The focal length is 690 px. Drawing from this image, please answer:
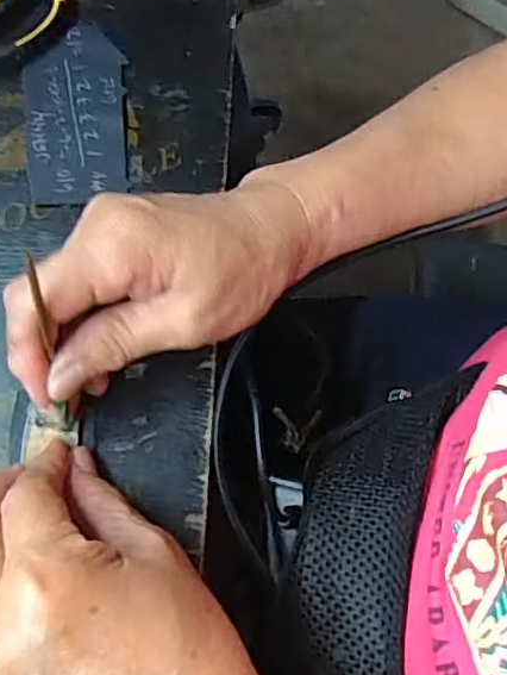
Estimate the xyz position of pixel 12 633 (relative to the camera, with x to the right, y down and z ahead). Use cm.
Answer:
(-7.0, 8.5, 20.0)

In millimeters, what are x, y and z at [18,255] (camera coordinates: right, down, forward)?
(-112, -40, 319)

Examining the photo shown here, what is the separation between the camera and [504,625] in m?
0.243

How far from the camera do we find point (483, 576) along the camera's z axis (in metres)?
0.249

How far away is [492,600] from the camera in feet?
0.807

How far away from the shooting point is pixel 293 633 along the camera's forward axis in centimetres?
31.7

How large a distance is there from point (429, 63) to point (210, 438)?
128.3cm

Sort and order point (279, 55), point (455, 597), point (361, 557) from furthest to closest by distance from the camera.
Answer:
1. point (279, 55)
2. point (361, 557)
3. point (455, 597)

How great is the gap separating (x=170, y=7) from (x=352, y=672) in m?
0.352

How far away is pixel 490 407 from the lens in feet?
0.852

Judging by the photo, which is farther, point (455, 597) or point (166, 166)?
point (166, 166)

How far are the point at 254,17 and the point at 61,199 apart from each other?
110.3cm

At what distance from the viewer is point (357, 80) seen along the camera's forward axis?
4.255ft

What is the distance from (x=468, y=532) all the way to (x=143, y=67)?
277 millimetres

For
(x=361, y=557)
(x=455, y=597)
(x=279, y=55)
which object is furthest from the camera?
(x=279, y=55)

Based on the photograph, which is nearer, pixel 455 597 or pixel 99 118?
pixel 455 597

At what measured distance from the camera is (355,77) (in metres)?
1.298

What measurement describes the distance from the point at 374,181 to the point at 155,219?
0.334ft

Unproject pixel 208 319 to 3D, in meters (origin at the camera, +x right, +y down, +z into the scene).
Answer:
(-0.017, -0.008, 0.258)

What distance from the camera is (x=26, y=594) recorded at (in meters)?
0.202

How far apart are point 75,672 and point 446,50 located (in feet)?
4.696

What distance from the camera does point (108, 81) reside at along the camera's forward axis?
35.5cm
